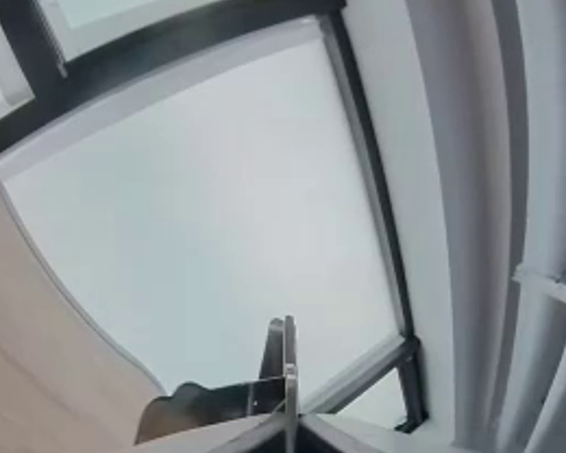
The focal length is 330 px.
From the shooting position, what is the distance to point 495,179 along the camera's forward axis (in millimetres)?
1111

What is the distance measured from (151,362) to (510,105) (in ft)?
5.071

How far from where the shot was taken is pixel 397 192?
129.1cm

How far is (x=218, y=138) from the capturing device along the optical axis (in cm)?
103.3

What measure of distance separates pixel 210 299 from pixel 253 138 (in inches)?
23.29

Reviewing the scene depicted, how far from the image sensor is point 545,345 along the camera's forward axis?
1.224 meters

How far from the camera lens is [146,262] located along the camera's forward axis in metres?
1.028

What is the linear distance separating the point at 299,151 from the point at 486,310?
3.981ft

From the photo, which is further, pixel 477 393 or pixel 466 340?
pixel 477 393

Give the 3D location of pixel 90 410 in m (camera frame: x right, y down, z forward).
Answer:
(-0.294, 0.273, 0.411)

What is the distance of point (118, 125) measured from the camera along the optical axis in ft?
2.922

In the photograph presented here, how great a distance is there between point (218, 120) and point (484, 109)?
0.900 metres

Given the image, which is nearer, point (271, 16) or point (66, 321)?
point (66, 321)

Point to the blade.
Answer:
(288, 377)

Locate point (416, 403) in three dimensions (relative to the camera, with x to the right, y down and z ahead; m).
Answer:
(0.917, 1.204, 1.953)

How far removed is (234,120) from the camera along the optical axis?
1041 mm

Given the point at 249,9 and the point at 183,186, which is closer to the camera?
the point at 249,9

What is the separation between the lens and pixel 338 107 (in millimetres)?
1193
